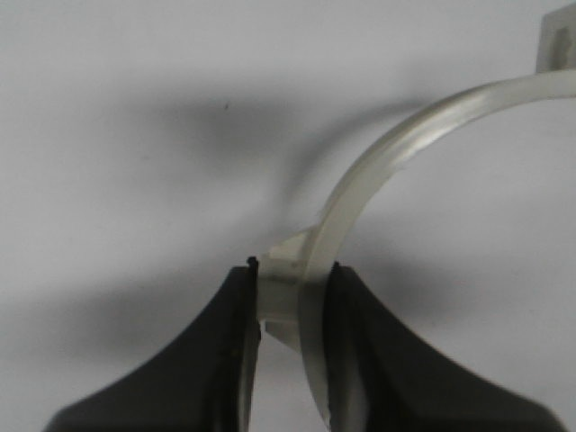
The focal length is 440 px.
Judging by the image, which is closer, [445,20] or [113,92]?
[113,92]

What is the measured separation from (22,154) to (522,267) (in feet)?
0.656

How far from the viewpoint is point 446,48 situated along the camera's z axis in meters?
0.177

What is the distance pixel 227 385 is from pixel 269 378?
0.104 m

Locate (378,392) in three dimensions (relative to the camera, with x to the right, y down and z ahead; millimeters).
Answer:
(14, 32, 71)

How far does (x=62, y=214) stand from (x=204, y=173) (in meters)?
0.049

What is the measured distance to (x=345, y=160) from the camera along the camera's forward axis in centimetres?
17.0

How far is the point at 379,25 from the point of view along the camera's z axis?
0.171 meters

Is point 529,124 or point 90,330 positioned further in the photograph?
point 529,124

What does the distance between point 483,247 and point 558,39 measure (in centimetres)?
9.1

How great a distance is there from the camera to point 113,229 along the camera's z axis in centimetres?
15.4

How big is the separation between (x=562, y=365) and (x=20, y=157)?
23.8 cm

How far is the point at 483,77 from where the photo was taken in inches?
7.18

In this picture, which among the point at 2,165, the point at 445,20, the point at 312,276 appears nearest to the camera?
the point at 312,276

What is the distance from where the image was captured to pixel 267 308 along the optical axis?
127 mm

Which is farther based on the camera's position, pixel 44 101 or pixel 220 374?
pixel 44 101

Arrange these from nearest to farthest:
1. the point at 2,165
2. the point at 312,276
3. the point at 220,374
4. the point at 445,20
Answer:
the point at 220,374 → the point at 312,276 → the point at 2,165 → the point at 445,20

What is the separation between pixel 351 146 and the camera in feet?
0.559

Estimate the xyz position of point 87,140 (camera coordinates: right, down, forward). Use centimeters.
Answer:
(-6.8, -1.9, 15.1)

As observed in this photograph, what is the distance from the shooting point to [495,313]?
0.192 m

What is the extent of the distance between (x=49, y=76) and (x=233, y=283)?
0.317ft

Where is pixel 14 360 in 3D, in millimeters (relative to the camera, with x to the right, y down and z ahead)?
(-92, 55, 150)

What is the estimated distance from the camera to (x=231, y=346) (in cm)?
8.1
